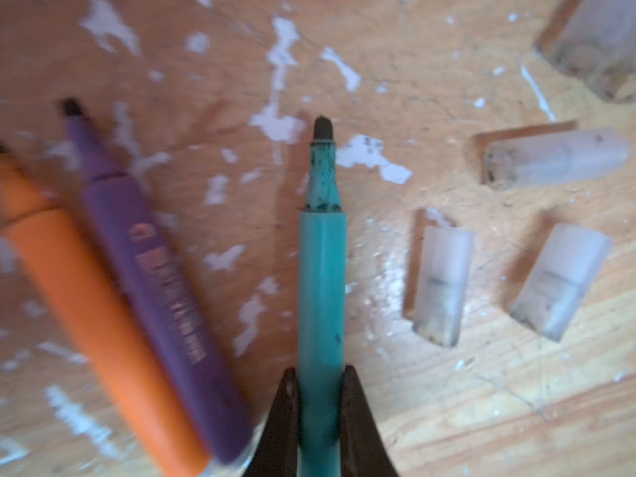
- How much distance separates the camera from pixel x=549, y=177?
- Its depth is about 0.084 metres.
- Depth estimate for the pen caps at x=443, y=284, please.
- Approximately 0.088 metres.
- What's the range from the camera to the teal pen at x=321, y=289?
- 0.077 metres or so.
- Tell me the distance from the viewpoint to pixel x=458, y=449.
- Close to 0.112 metres.
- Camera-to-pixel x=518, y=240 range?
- Its depth is about 0.099 metres.
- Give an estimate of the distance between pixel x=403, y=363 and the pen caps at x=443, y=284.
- It comes to 0.036 metres.
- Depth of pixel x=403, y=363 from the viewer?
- About 0.105 metres from the camera.
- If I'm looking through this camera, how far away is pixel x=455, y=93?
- Roughly 0.090 metres.
